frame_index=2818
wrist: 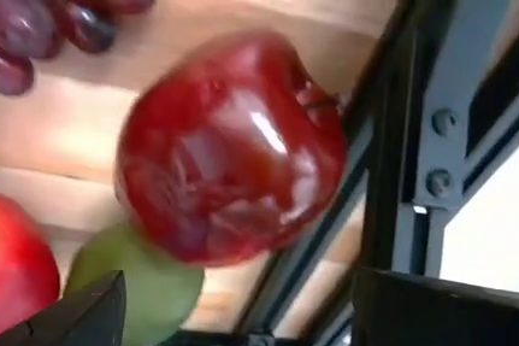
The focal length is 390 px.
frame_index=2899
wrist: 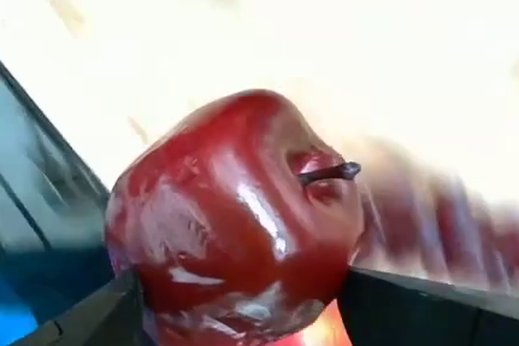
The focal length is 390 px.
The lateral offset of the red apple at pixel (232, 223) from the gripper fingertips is 3 mm to the left.
